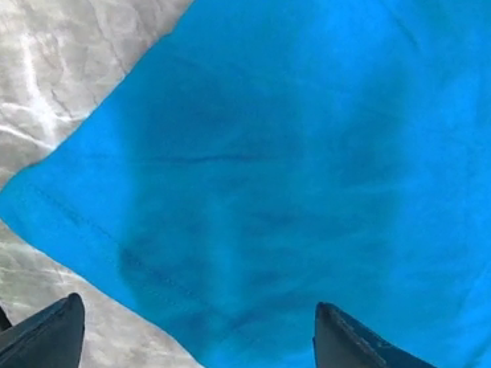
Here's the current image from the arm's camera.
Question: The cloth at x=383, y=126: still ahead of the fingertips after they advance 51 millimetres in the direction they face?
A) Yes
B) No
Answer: B) No

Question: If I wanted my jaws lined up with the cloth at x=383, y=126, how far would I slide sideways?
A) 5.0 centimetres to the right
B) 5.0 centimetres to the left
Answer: A) 5.0 centimetres to the right

